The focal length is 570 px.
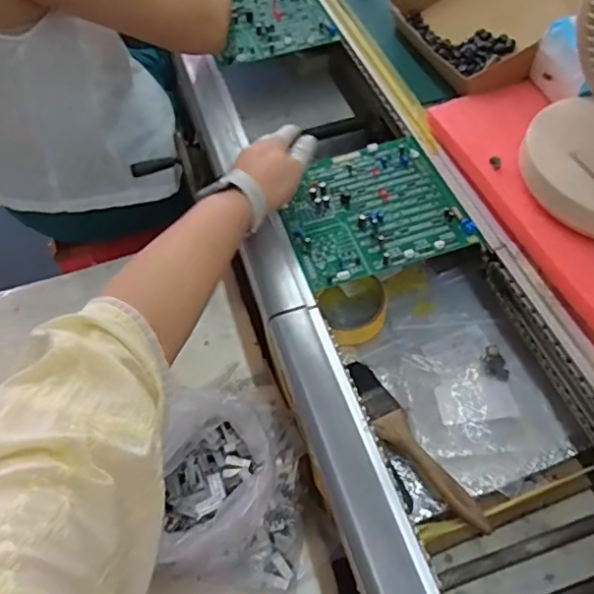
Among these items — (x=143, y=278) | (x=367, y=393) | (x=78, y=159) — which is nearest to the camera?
(x=143, y=278)

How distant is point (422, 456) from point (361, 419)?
0.287 feet

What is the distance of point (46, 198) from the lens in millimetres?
837

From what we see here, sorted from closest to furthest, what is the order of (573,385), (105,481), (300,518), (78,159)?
(105,481)
(573,385)
(300,518)
(78,159)

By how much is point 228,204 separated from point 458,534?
0.36 m

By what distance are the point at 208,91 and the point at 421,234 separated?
361 mm

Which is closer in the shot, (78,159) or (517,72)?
(517,72)

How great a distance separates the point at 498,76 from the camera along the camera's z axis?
0.65m

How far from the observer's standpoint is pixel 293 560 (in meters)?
0.62

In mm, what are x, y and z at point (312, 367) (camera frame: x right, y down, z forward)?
(13, 62, 501)

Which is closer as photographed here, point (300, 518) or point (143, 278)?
point (143, 278)

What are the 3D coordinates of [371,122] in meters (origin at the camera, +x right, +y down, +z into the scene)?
(0.106, -0.248, 0.806)

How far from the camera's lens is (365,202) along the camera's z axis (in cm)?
62.5

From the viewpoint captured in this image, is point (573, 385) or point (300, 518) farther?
point (300, 518)

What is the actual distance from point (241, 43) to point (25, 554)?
758 millimetres

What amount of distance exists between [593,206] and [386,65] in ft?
1.22

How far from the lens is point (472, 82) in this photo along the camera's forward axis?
0.65 m

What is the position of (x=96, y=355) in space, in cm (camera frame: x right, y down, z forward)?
(-12.2, 3.6, 34.5)

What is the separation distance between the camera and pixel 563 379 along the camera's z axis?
51.4 cm

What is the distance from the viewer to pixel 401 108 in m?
0.70

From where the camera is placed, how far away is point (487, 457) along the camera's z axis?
0.53 metres

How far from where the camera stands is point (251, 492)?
54.3 cm

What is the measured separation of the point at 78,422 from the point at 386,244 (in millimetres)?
371
